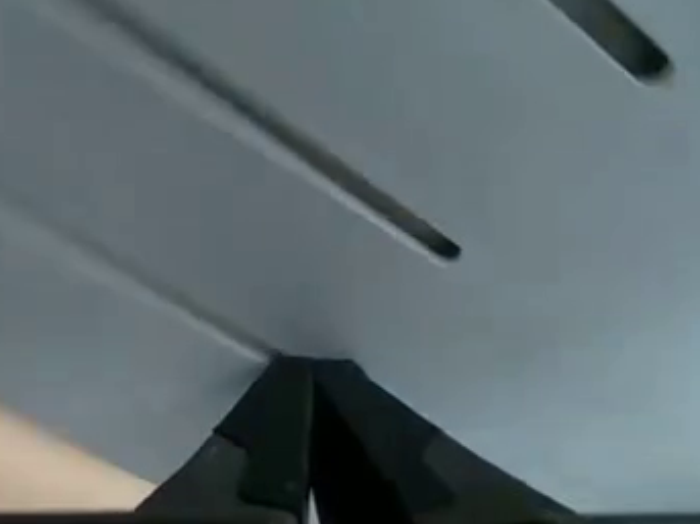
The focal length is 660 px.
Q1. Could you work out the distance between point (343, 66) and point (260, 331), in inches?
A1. 1.6

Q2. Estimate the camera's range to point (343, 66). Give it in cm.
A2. 7.8

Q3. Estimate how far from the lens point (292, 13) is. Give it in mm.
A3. 74

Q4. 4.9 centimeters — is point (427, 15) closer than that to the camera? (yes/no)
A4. no

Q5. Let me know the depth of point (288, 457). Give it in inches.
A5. 2.7

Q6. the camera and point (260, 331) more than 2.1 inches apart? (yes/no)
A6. yes

